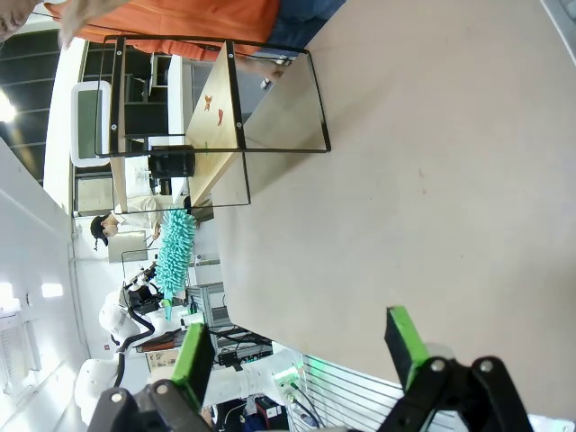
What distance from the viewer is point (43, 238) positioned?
3.498 metres

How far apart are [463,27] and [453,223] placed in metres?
0.223

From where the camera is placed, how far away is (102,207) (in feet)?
18.061

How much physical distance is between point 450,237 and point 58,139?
587.1 centimetres

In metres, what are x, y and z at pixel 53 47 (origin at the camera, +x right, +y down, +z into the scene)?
(-4.252, -3.167, 4.081)

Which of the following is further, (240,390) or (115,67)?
(240,390)

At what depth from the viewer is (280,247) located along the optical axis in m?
0.729

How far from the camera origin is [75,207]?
519.3 centimetres

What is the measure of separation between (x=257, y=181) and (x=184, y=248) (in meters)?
0.301

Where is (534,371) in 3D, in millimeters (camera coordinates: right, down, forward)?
(248, 150, 232)

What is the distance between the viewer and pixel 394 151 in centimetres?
39.9

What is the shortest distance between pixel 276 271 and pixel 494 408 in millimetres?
700

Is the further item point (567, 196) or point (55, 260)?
point (55, 260)

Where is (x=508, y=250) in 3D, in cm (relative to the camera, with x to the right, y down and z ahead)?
(21.8, 2.8, 26.8)

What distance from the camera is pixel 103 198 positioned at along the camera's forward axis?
552.8 cm

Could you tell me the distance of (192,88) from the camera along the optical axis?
2104 mm

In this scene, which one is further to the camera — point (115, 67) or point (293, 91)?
point (293, 91)

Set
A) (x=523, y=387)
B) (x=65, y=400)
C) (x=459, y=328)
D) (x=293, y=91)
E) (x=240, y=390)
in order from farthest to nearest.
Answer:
(x=65, y=400)
(x=240, y=390)
(x=293, y=91)
(x=459, y=328)
(x=523, y=387)

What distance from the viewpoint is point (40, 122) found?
409.4 centimetres

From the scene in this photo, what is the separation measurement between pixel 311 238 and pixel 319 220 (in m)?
0.044

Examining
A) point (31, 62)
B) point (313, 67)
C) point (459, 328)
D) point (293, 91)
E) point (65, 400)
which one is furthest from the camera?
point (31, 62)

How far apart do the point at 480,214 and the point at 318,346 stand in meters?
0.435

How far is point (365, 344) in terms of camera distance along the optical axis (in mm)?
481
